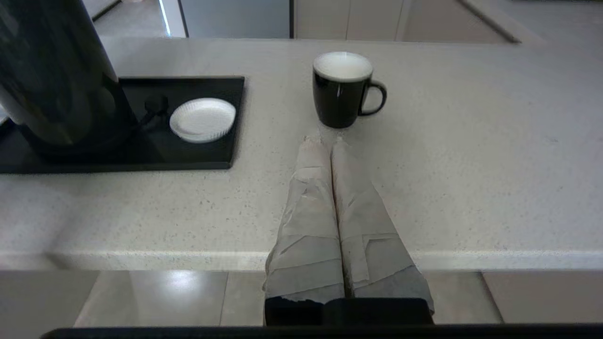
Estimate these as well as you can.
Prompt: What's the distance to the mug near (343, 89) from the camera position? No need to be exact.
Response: Estimated at 42 cm.

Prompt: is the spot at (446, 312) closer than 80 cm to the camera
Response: No.

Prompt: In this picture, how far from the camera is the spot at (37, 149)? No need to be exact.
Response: I'd estimate 41 cm.

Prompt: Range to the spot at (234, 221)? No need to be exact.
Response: Maybe 36 cm.

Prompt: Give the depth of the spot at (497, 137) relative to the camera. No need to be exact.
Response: Looks like 49 cm.

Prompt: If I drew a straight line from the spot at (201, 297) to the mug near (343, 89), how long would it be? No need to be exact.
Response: ~102 cm

